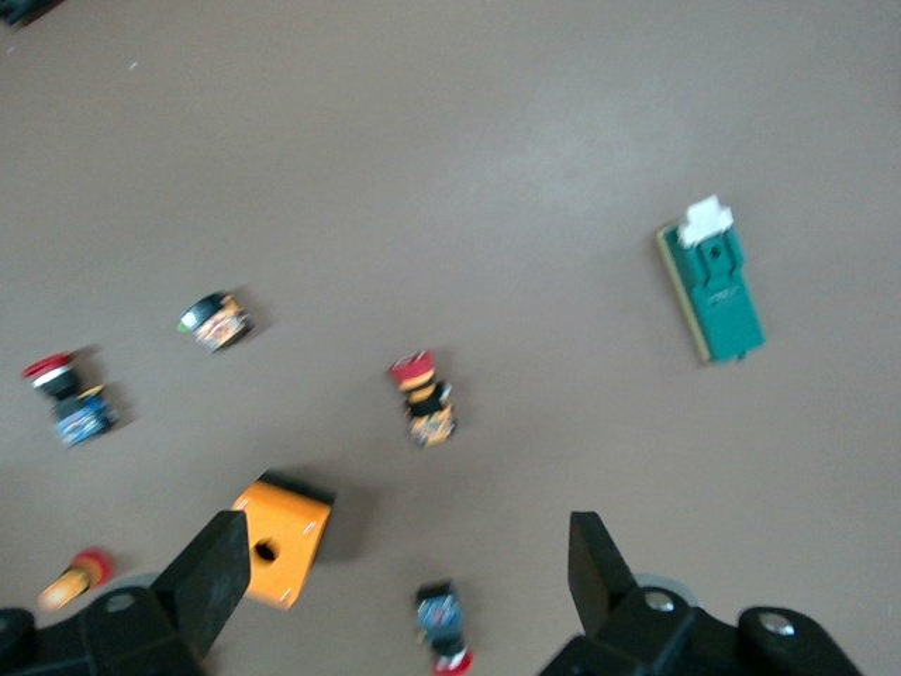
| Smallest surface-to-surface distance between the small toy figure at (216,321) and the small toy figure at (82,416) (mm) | 87 |
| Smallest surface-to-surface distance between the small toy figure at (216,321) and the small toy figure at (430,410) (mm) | 129 |
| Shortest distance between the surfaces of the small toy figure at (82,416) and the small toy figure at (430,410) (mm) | 259 |
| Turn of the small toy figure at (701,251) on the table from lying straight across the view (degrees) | 66 |
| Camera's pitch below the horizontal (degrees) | 83 |
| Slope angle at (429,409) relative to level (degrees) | 2 |
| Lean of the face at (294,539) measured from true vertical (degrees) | 89 |
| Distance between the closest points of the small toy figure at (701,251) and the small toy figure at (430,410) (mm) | 206 |
